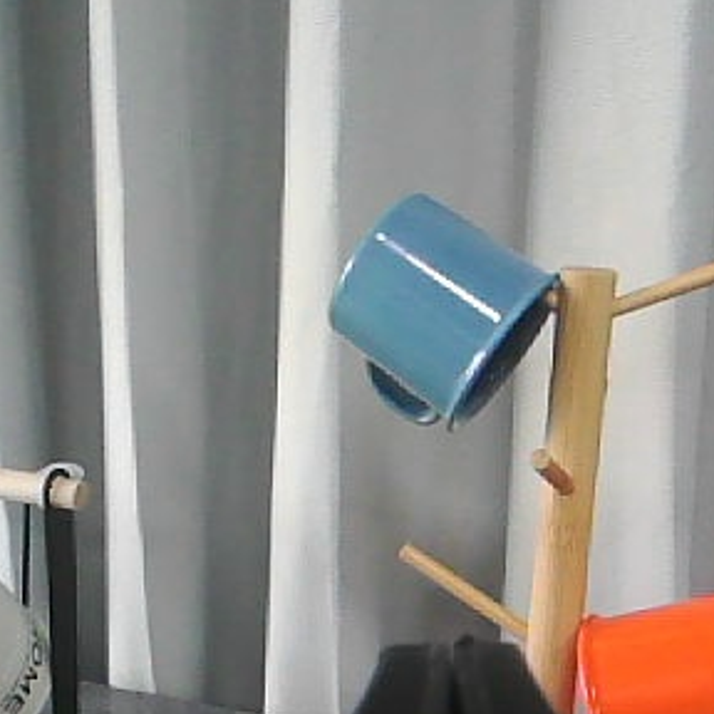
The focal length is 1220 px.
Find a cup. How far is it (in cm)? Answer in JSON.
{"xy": [440, 306], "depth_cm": 46.1}
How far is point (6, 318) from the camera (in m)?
0.693
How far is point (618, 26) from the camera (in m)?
0.570
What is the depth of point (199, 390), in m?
0.699
